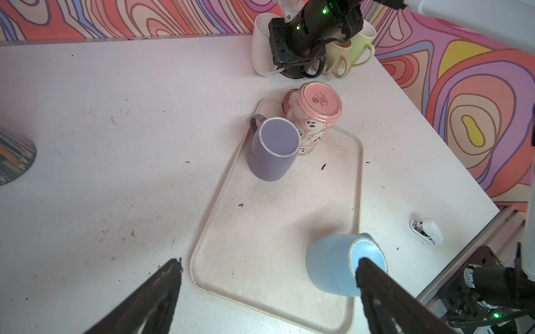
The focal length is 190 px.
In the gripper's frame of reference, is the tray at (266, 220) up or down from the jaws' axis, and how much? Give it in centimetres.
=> 14.7 centimetres down
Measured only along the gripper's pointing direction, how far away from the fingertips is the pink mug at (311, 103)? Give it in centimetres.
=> 26.5 centimetres
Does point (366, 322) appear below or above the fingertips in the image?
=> below
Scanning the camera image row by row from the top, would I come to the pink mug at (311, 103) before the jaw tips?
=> yes
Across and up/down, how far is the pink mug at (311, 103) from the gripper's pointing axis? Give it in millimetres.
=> 75 millimetres to the right, then 31 millimetres up
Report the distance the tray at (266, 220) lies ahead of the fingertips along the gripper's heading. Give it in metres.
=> 0.195 metres
